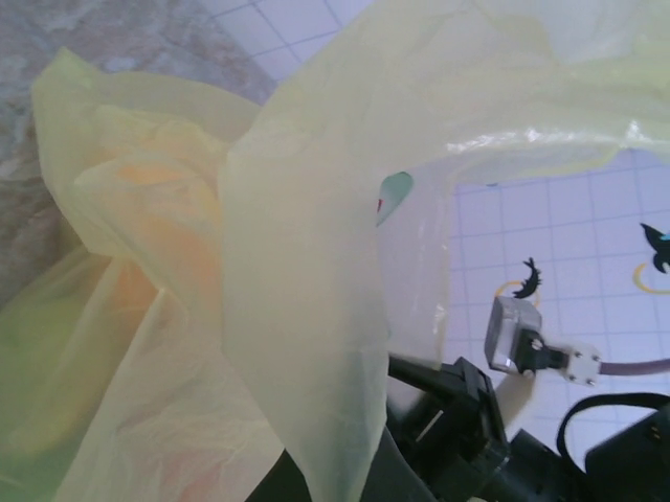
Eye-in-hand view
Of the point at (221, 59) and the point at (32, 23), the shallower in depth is the point at (32, 23).
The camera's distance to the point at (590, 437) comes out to 707 mm.
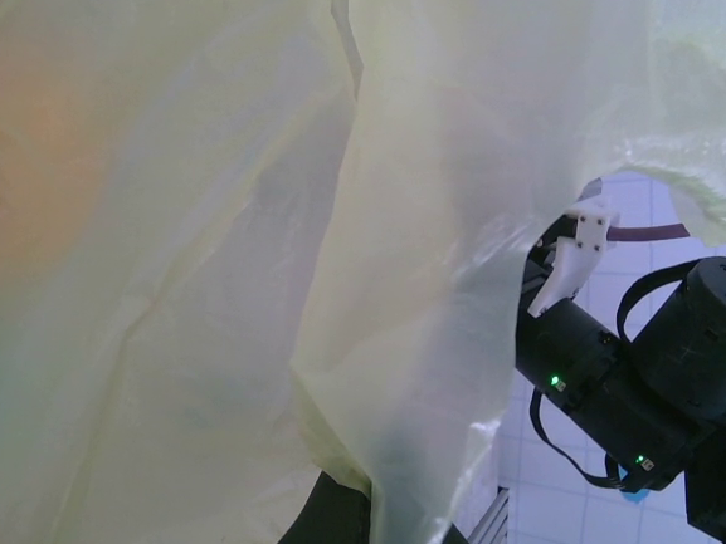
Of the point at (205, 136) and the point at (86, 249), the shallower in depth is the point at (86, 249).
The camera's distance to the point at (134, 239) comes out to 199 mm.
